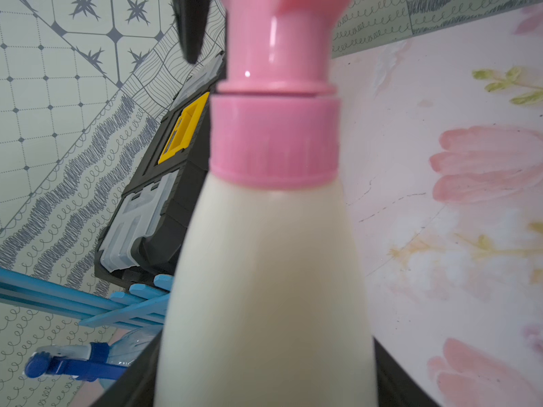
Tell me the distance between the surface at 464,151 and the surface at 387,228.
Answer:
Just about 4.9 in.
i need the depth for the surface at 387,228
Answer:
It's 11.2 in away.
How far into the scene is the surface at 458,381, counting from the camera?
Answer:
That's 7.7 in.
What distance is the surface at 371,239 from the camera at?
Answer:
Roughly 11.4 in.
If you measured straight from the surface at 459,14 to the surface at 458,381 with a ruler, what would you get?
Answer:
About 21.8 in apart.
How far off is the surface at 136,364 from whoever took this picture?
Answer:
I'd estimate 2.5 in.
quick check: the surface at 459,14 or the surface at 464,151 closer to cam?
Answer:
Going with the surface at 464,151.
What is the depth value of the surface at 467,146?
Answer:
Approximately 11.0 in.
